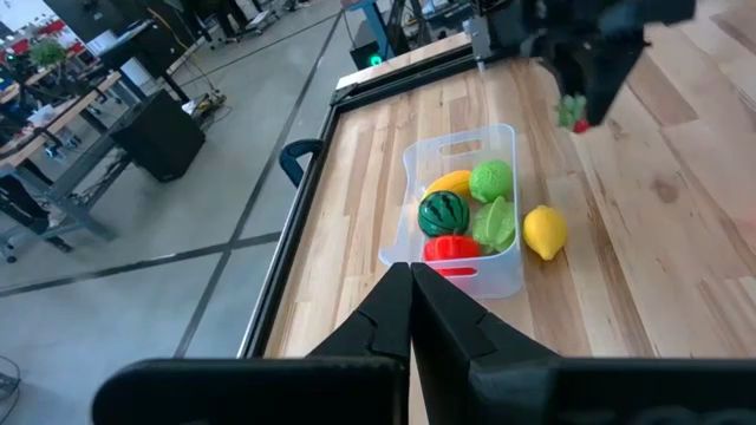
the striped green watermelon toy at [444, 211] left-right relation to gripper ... right
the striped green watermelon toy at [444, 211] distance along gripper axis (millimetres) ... 312
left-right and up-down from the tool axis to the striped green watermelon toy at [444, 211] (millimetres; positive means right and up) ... 60, -88
